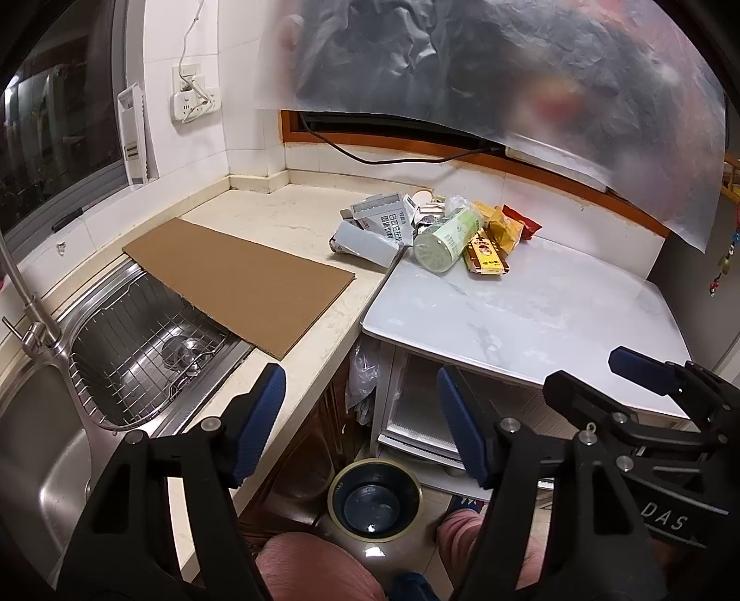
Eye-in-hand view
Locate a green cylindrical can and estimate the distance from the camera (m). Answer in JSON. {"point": [447, 243], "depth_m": 0.367}
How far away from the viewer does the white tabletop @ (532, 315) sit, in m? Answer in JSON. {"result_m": 0.353}
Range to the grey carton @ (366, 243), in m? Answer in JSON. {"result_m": 0.385}
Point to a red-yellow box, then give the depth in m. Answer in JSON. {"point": [486, 254], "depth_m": 0.411}
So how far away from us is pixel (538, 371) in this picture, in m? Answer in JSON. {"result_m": 0.281}
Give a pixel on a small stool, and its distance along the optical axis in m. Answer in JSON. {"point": null, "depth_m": null}
